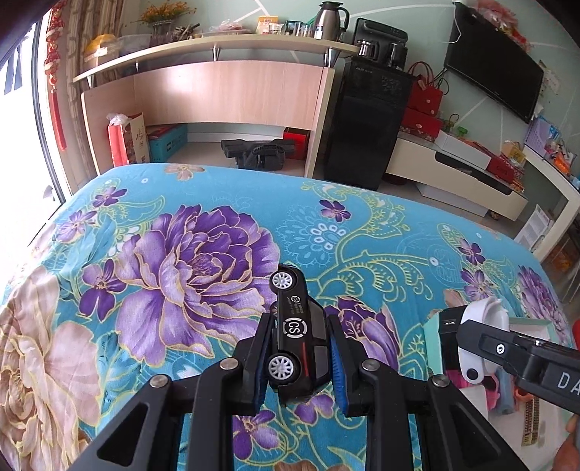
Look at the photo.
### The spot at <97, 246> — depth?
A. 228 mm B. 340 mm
A

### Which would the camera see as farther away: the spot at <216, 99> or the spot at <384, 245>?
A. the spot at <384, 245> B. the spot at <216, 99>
B

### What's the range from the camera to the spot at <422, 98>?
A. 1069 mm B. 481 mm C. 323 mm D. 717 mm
A

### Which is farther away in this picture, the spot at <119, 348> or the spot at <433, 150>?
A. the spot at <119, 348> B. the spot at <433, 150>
B

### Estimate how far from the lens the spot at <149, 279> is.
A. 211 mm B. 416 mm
A

